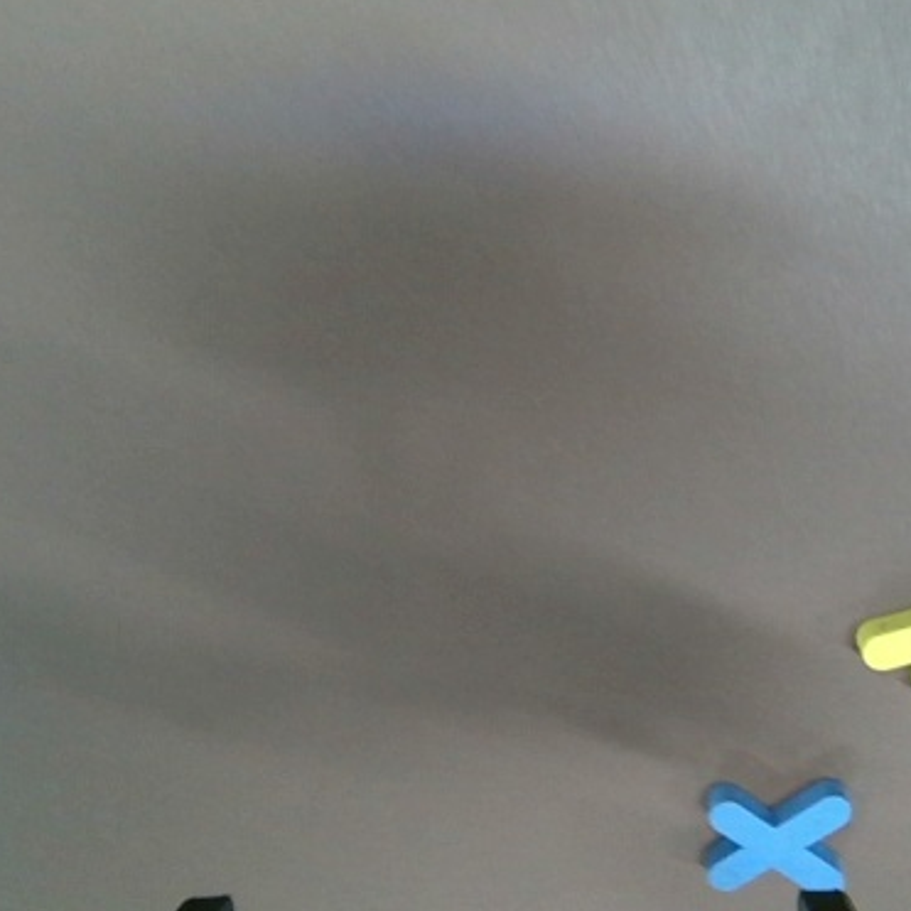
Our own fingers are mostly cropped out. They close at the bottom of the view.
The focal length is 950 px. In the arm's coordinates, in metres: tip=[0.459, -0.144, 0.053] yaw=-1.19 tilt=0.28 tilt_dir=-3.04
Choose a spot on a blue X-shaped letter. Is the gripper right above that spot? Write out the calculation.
Blue X-shaped letter: at (764, 838)
Going straight down, the gripper lands at: (551, 730)
Offset right in the picture ≈ 0.048 m
Offset up in the picture ≈ -0.022 m
Picture right, in the arm's axes = (cos(yaw), sin(yaw)) = (cos(-1.19), sin(-1.19)) = (0.372, -0.928)
Picture up, in the arm's axes = (-sin(yaw), cos(yaw)) = (0.928, 0.372)
Move = offset right * picture right + offset up * picture up = 0.048 * (0.372, -0.928) + (-0.022) * (0.928, 0.372) = (-0.003, -0.053) m
Goal = tip + move = (0.459, -0.144) + (-0.003, -0.053) = (0.456, -0.197) m
Distance to move = sqrt((-0.003)^2 + (-0.053)^2) = 0.053 m
Lined up (within 0.02 m)? 0.053 >= 0.02, so no
